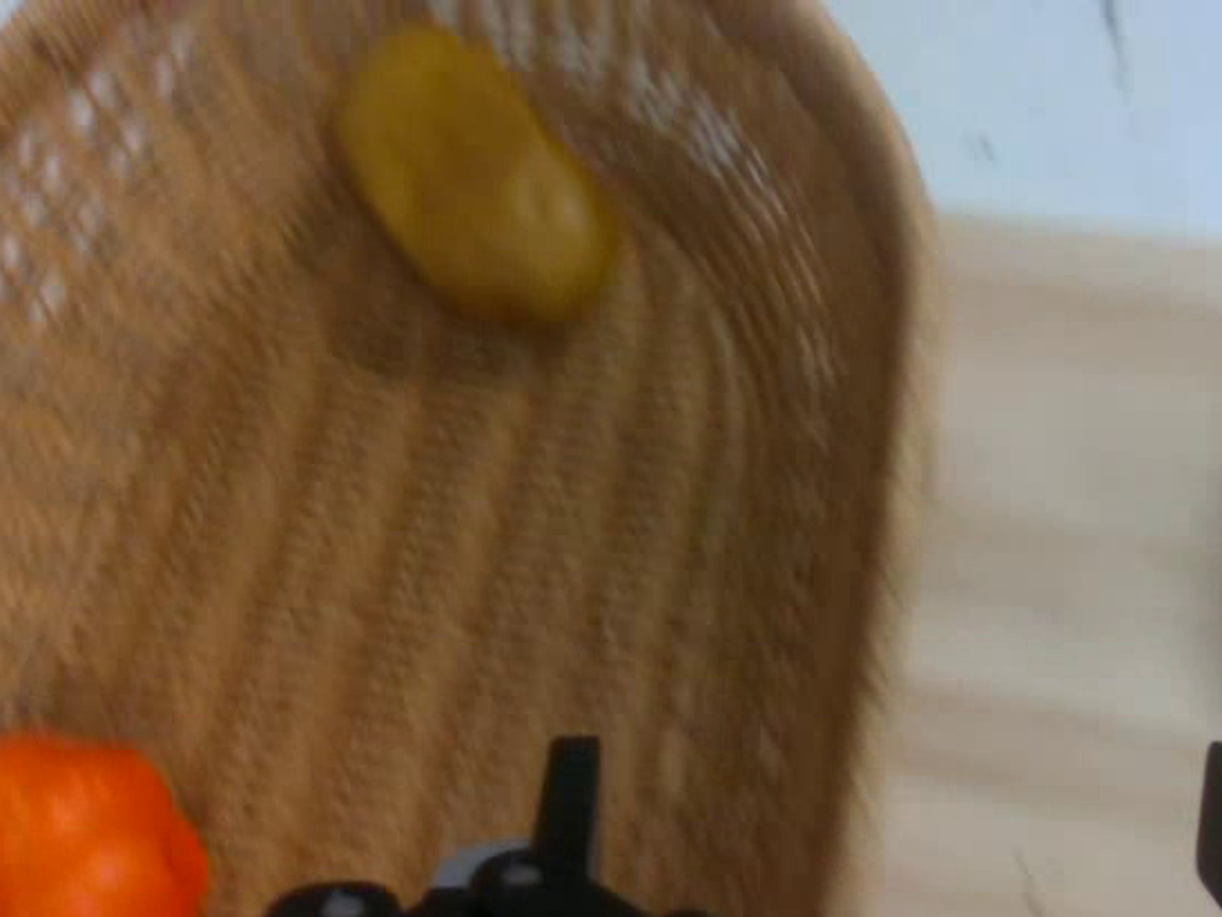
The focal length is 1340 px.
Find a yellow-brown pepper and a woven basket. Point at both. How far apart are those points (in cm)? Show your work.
Yellow-brown pepper: at (476, 179), depth ≈ 34.3 cm
Woven basket: at (406, 561), depth ≈ 36.9 cm
Gap across the image ≈ 10.0 cm
Depth gap = 36.9 - 34.3 = 2.6 cm
Total distance = sqrt(gap across the image^2 + depth gap^2) = sqrt(10.0^2 + 2.6^2) = 10.3 cm
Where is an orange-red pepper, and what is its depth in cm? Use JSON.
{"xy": [68, 895], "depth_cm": 29.8}
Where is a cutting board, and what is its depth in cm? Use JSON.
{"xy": [1118, 648], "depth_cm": 35.3}
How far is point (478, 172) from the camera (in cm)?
34.3
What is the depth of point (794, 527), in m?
0.353
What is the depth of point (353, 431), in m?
0.383
